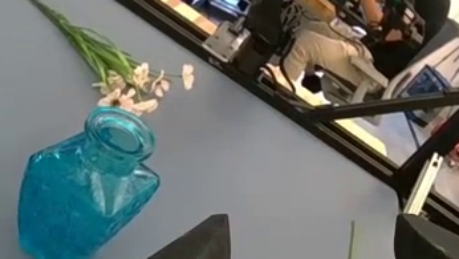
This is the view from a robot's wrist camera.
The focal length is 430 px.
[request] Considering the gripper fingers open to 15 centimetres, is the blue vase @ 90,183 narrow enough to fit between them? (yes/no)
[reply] Yes.
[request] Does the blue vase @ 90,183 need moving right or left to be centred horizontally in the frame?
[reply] right
